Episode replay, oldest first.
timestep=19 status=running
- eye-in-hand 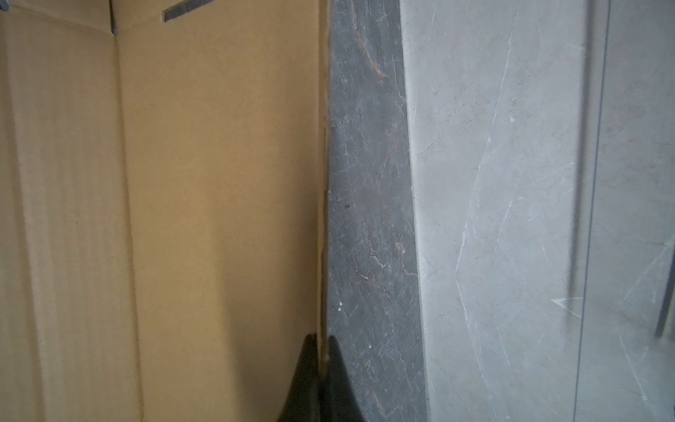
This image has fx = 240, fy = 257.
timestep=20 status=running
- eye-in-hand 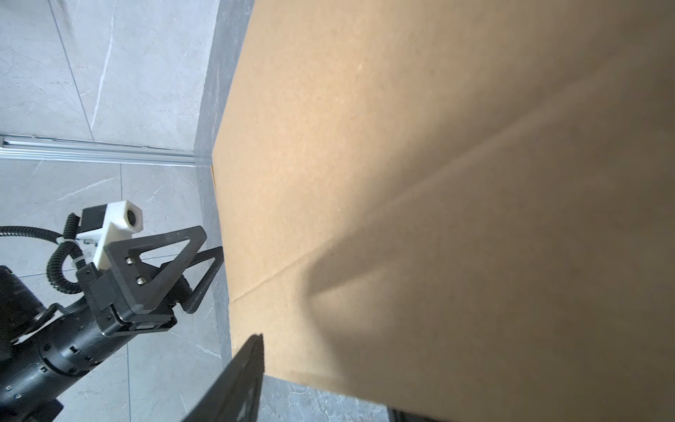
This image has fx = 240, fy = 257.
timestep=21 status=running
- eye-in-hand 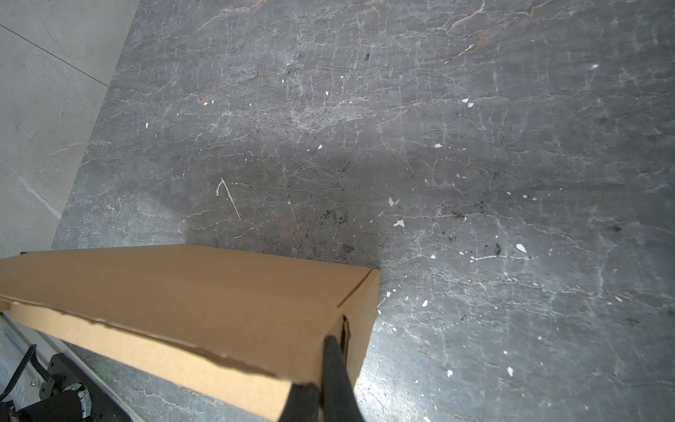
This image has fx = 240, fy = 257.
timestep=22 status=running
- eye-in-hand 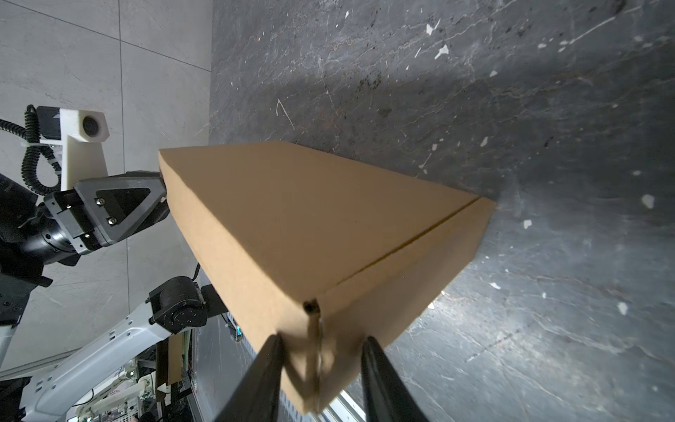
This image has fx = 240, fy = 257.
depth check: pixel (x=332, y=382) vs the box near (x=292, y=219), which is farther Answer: The box near (x=292, y=219)
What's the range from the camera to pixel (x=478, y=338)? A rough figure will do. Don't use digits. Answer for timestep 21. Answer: Twenty-two centimetres
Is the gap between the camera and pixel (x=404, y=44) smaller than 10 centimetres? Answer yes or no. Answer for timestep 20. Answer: Yes
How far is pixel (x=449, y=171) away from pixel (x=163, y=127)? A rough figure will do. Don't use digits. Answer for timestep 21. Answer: Forty-four centimetres
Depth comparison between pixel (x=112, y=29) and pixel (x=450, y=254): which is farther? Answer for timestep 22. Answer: Pixel (x=112, y=29)
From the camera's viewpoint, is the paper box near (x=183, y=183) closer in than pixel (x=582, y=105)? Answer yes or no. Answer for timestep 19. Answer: Yes
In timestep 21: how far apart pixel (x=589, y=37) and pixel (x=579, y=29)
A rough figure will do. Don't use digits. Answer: One centimetre
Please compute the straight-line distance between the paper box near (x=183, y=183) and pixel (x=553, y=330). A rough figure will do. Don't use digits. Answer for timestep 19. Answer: Fifty-two centimetres
